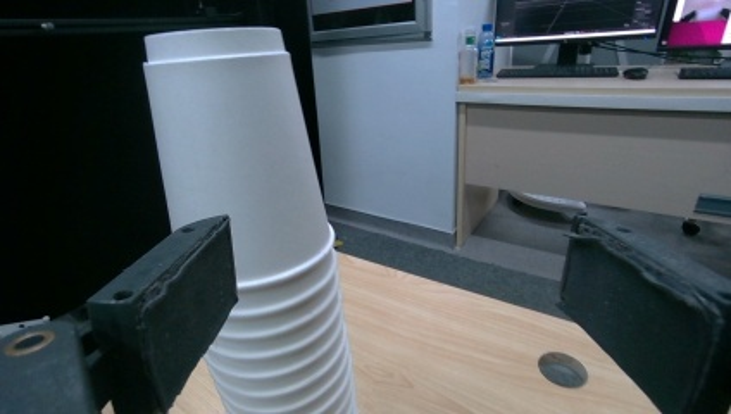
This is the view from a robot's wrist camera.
Q: In terms of distance from the camera, does the surface at <547, 78> exceed the surface at <690, 133>? True or false?
A: True.
Q: Depth estimate for the surface at <652, 76>, please. Give it in meters.
A: 1.29
Q: ok so the surface at <304, 81> and the surface at <631, 152>, which one is further away from the camera in this shot
A: surface at <304, 81>
